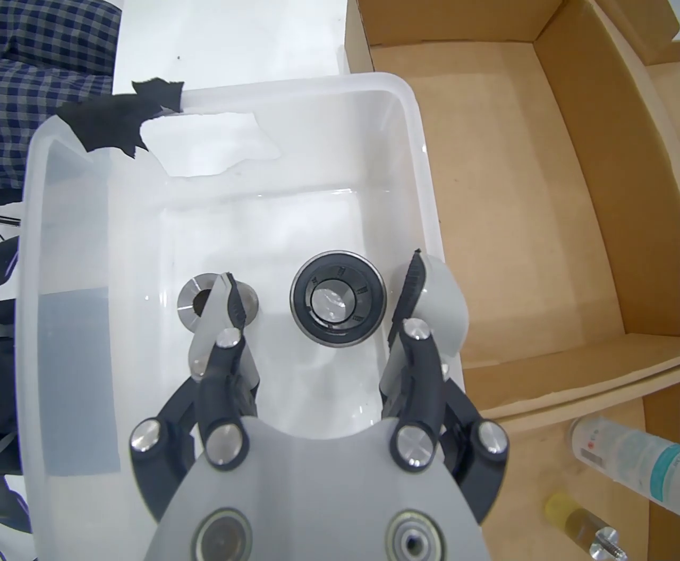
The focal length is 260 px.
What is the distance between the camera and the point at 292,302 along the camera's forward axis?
5.29 inches

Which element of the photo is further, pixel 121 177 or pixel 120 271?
pixel 120 271

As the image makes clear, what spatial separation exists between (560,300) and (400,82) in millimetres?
217

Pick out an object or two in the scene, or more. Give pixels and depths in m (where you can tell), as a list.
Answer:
- black ring [337, 303]
- bin [418, 175]: 0.118 m

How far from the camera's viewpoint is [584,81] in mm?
202

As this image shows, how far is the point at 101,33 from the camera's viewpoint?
344 mm

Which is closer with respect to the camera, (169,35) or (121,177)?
(121,177)

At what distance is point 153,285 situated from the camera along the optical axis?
0.663 ft

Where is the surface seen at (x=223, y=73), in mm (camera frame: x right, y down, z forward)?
(-103, -190, 234)

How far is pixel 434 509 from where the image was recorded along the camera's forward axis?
0.156 ft

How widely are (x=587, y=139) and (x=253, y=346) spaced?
1.146 ft

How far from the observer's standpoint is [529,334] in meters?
0.199

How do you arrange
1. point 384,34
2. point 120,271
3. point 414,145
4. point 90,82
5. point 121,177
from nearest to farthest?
point 414,145
point 121,177
point 120,271
point 384,34
point 90,82

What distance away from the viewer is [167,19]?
0.242 m

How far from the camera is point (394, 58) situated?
9.21 inches

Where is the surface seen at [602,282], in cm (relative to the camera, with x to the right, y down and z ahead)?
(24.1, 1.1, 20.6)

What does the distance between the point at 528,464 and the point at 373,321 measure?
193 millimetres

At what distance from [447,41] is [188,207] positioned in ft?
0.972
